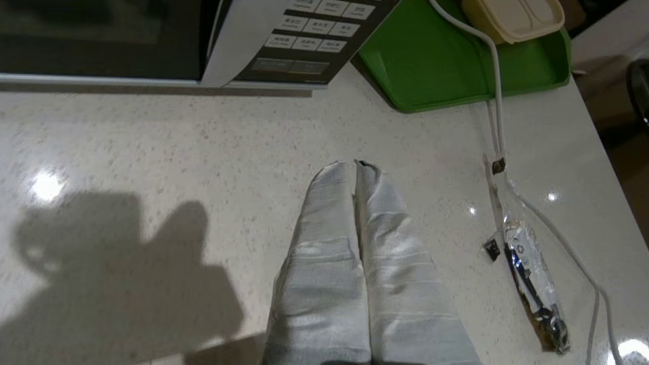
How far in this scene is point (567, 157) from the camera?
0.632m

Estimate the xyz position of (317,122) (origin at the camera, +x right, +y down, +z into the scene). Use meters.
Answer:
(-0.008, -0.061, 0.450)

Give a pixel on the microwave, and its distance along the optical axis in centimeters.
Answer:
(80, 18), 26.9 centimeters

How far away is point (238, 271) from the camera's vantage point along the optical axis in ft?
1.152

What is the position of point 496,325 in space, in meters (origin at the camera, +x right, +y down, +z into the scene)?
(0.186, 0.156, 0.466)

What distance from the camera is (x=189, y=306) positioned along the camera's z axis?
0.322 m

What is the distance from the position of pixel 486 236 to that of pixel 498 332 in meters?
0.107

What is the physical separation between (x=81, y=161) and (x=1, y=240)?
0.256 ft

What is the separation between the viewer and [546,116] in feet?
2.107

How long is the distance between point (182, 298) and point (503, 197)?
393 millimetres

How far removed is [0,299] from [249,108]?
25.1cm

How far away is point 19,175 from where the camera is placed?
0.987 ft

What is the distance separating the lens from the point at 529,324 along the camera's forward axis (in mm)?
489

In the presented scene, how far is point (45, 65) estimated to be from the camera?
0.974ft

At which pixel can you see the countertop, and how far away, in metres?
(147, 159), 0.350 metres

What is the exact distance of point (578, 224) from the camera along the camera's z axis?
59.0cm

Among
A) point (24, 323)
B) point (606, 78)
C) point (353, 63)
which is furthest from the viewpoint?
point (606, 78)

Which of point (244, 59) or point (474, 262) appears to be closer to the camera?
point (244, 59)

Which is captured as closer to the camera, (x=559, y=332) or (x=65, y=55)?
(x=65, y=55)
